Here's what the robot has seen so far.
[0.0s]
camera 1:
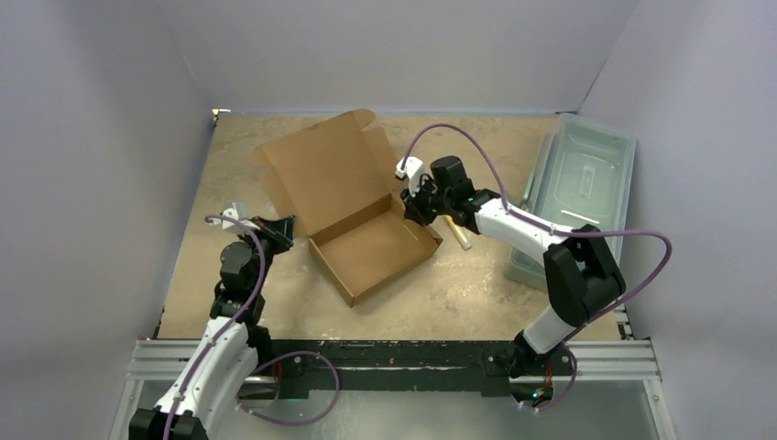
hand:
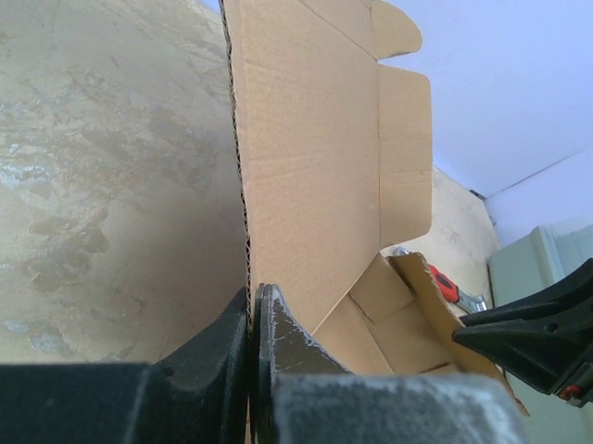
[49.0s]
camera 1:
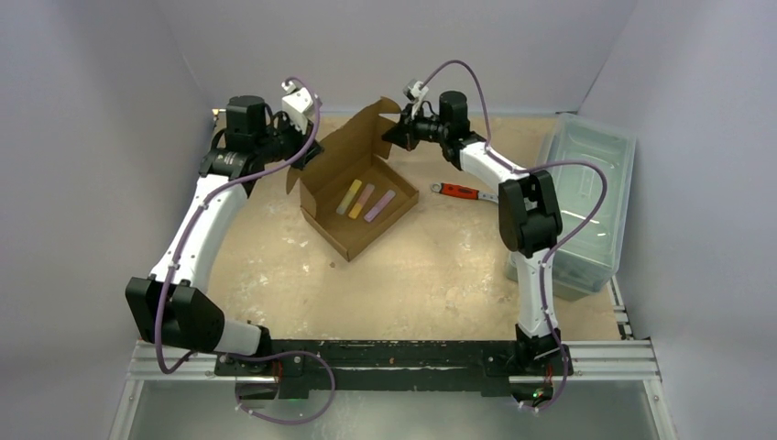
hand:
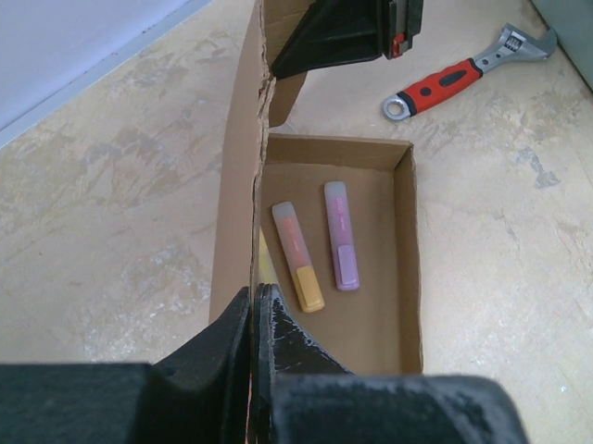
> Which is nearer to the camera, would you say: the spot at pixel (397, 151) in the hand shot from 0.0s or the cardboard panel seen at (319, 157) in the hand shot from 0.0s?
the cardboard panel seen at (319, 157) in the hand shot from 0.0s
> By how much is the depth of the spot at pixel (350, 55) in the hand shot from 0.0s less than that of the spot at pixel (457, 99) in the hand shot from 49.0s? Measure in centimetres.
20.4 cm
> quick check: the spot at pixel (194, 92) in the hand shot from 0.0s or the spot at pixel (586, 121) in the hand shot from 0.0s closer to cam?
the spot at pixel (194, 92) in the hand shot from 0.0s
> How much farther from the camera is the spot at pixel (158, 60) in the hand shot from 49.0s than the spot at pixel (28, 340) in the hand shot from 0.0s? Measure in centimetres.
27.4 cm
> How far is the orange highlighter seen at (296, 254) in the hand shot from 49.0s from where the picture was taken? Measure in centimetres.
approximately 41.1 cm
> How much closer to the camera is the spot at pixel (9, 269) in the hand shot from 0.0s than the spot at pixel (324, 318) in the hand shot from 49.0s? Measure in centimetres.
18.0 cm
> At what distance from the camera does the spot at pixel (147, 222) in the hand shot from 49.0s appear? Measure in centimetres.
approximately 42.8 cm
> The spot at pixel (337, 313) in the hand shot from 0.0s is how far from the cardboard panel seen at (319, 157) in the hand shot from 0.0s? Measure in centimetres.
approximately 20.1 cm
